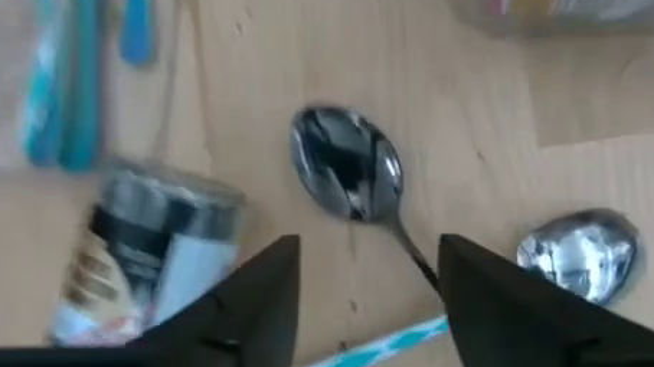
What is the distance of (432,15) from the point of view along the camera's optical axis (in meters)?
0.198

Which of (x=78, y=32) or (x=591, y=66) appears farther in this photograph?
(x=78, y=32)

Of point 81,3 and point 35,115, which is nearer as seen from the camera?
point 35,115

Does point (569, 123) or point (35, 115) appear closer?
point (569, 123)

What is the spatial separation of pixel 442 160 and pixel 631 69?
80 millimetres

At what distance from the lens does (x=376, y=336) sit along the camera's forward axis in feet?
0.632

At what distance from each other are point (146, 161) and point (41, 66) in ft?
0.215

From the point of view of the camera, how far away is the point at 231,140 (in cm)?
21.2

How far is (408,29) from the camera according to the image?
0.199m

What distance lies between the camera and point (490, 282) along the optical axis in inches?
3.14

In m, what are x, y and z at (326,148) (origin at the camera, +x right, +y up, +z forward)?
(0.000, 0.014, 0.190)

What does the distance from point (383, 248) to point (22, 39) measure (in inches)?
8.50

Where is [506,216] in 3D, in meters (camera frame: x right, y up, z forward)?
(0.071, -0.013, 0.186)

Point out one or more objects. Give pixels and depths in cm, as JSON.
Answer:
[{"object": "small jar", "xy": [141, 258], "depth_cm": 15.2}, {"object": "spoon", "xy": [347, 169], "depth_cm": 18.8}]

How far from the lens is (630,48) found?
181mm

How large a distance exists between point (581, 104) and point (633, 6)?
41 mm

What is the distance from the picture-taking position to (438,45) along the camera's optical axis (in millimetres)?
196

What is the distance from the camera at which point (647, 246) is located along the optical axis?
6.90 inches
